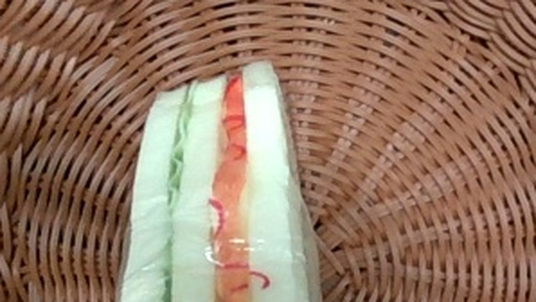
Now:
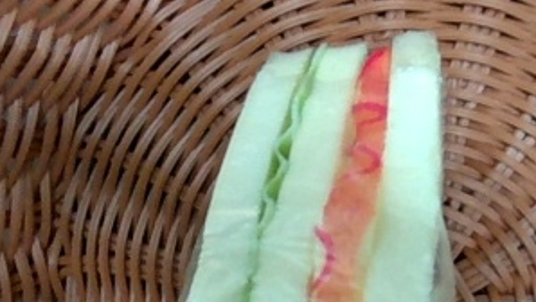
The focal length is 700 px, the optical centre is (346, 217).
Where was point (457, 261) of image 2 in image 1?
[316, 227]
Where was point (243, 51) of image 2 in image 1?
[139, 93]
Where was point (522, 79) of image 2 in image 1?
[341, 88]
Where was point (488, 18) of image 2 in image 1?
[311, 48]
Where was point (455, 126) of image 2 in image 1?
[299, 128]
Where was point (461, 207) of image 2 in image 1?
[312, 186]
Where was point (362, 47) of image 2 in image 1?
[223, 79]
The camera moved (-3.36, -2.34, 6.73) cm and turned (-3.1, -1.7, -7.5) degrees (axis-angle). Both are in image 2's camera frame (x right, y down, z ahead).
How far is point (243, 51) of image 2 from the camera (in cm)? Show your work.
Same point in image 1: (139, 93)
Lens distortion: small
With the camera's turn undone = (139, 93) rotated by (3.1, 1.7, 7.5) degrees = (179, 30)
Shift in x = 179 - 243 = -64 px
Pixels from centre = 179 - 346 = -167 px
Depth = (focal length × move right - pixels from centre × move ahead) / shift = (700 × (-3.36) - (-167) × 6.73) / (-64) = (-2352 - (-1123.91)) / (-64) = -1228.09 / (-64) = 19.2 cm
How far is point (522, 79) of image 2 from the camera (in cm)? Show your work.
Same point in image 1: (341, 88)
Lens distortion: small
With the camera's turn undone = (341, 88) rotated by (3.1, 1.7, 7.5) degrees = (381, 50)
Shift in x = 381 - 522 = -141 px
Pixels from centre = 381 - 346 = 35 px
Depth = (focal length × move right - pixels from centre × move ahead) / shift = (700 × (-3.36) - 35 × 6.73) / (-141) = (-2352 - 235.55) / (-141) = -2587.55 / (-141) = 18.4 cm
